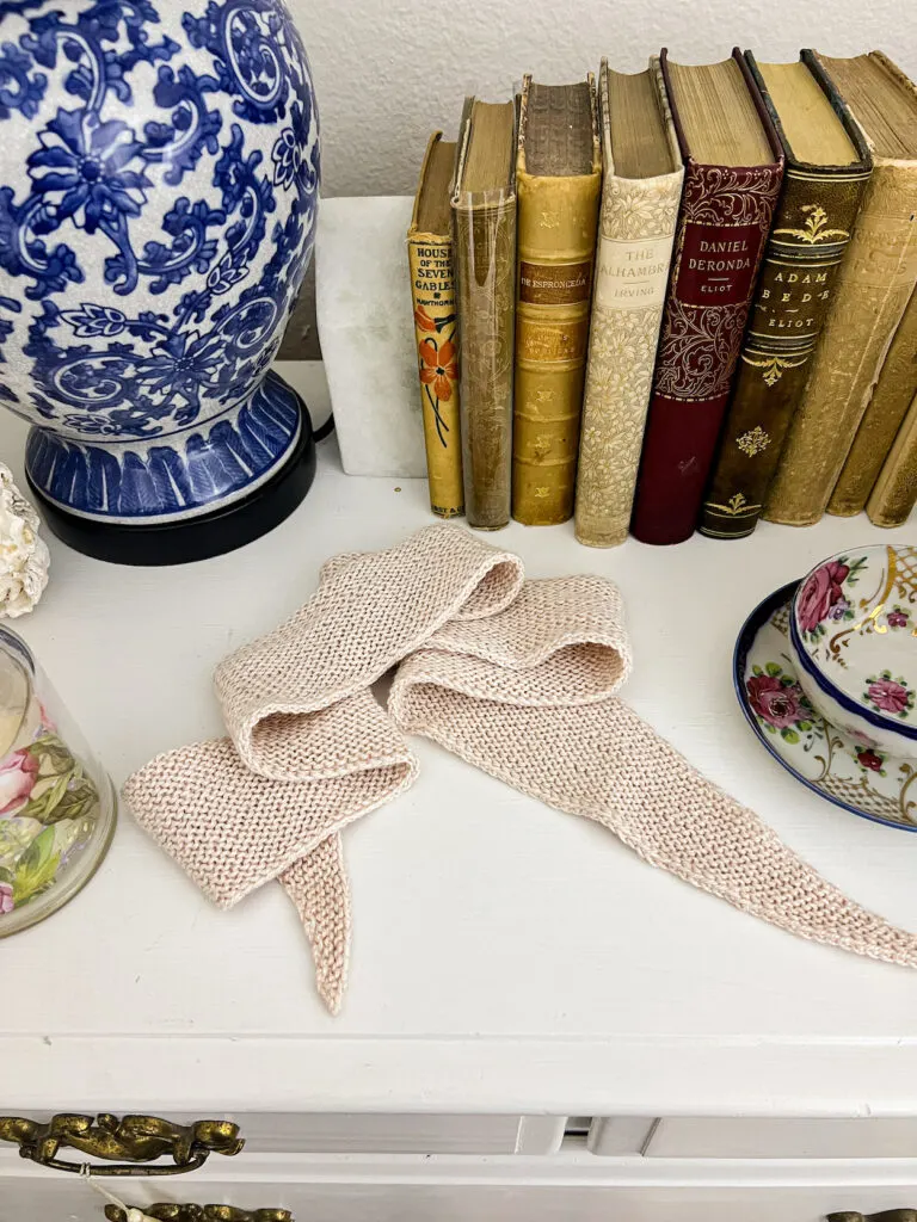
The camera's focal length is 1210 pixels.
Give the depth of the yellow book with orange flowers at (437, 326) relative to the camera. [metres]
0.508

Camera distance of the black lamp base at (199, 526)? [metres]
0.543

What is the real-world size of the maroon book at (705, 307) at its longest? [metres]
0.199

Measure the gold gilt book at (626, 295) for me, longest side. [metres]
0.196

